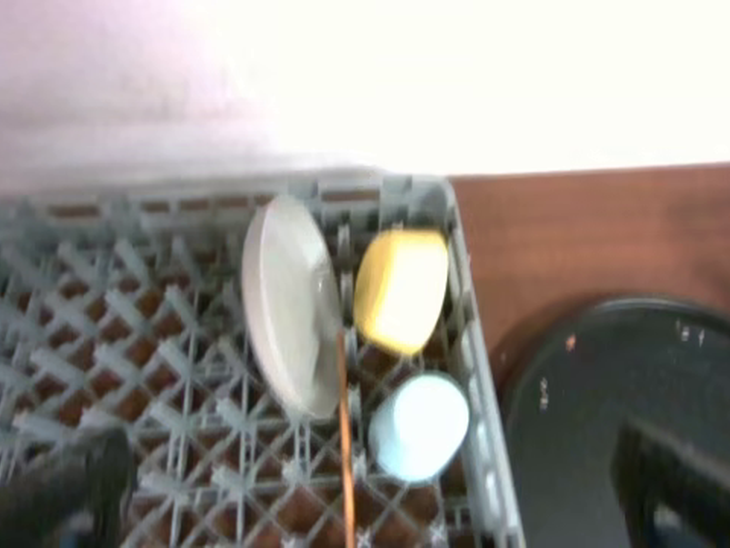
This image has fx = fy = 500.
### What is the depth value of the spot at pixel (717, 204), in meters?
0.610

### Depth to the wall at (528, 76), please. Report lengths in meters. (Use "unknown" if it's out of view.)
0.507

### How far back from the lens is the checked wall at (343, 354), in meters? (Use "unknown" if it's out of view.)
unknown

